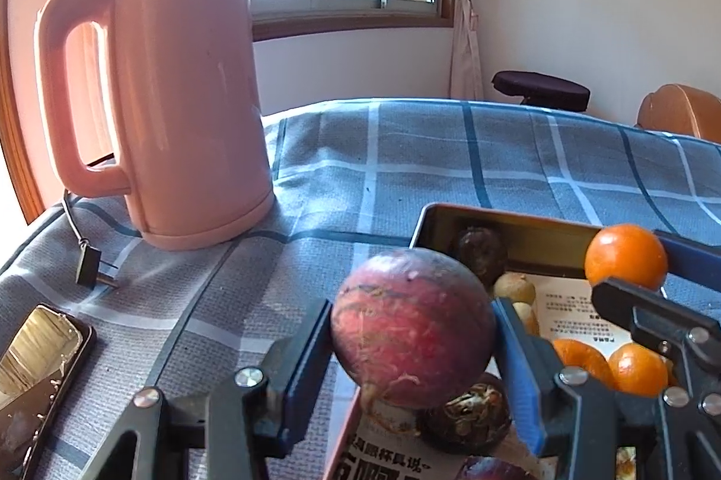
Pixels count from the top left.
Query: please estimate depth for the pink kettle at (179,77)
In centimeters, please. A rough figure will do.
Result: 21
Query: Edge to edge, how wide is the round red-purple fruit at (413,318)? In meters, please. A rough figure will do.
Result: 0.05
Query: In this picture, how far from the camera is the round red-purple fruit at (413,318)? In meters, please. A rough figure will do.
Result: 0.09
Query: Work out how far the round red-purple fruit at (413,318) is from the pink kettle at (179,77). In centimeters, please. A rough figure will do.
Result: 24
